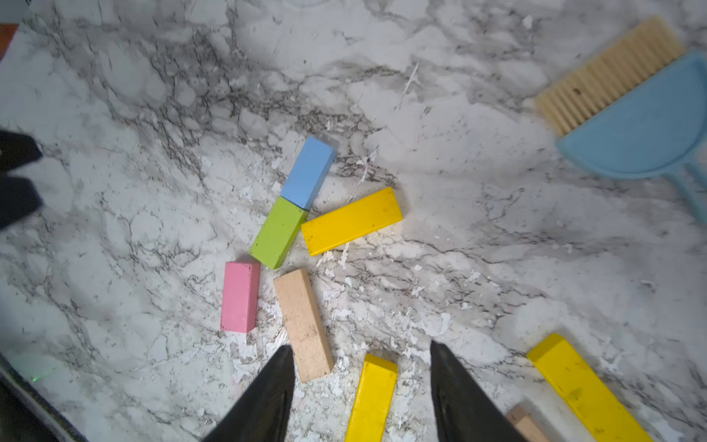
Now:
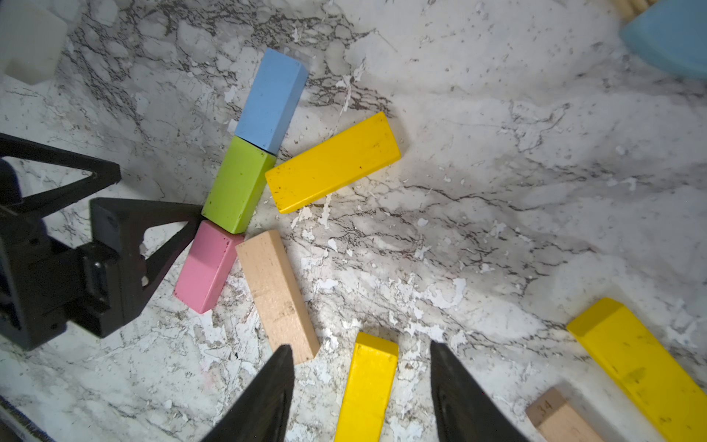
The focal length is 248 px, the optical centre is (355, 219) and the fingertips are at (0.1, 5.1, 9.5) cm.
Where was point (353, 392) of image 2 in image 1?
[360, 403]
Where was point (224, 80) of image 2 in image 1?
[272, 153]
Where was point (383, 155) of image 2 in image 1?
[390, 217]
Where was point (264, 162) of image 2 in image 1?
[301, 217]
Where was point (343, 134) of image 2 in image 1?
[361, 201]
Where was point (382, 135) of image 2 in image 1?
[390, 203]
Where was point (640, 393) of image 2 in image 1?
[579, 408]
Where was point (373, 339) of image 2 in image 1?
[377, 359]
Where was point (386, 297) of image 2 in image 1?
[389, 325]
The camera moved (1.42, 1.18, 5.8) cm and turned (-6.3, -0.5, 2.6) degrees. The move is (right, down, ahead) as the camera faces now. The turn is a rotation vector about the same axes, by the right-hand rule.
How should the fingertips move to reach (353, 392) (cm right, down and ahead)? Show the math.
Same point in image 1: (360, 403)
Lens distortion: small, but non-square pixels can throw off triangulation
Depth ≈ 16.9 cm
Right of the camera ≈ -0.1 cm
Down from the camera ≈ 11.1 cm
From the fingertips = (right, down, depth) - fingertips = (-0.1, 11.1, 16.9) - (0.1, 5.1, 9.5) = (-0.2, 6.0, 7.4) cm
Would the fingertips close on that exact spot? no
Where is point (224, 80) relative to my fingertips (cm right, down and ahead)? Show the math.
Same point in image 1: (272, 153)
Lens distortion: small, but non-square pixels can throw off triangulation
Depth ≈ 19.2 cm
Right of the camera ≈ -10.2 cm
Down from the camera ≈ -10.0 cm
From the fingertips = (right, down, depth) - fingertips = (-10.2, -10.0, 19.2) - (0.1, 5.1, 9.5) = (-10.3, -15.1, 9.7) cm
Would the fingertips close on that exact spot? no
